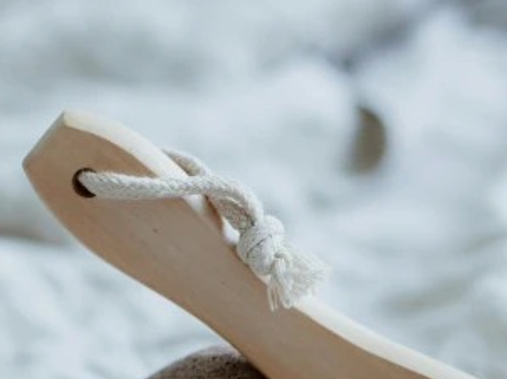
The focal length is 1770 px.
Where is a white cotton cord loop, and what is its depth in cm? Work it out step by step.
Pixel: (235, 212)
Edge pixels: (84, 171), (323, 279)
Span in pixels = √((323 − 84)² + (279 − 171)²) = 262 px
Physical span ≈ 7.2 cm
Depth = focal length × physical span ÷ span in pixels = 1770 × 7.2 ÷ 262 = 48.6 cm
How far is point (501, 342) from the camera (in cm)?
63.1
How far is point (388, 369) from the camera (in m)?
0.495
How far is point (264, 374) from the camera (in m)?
0.504
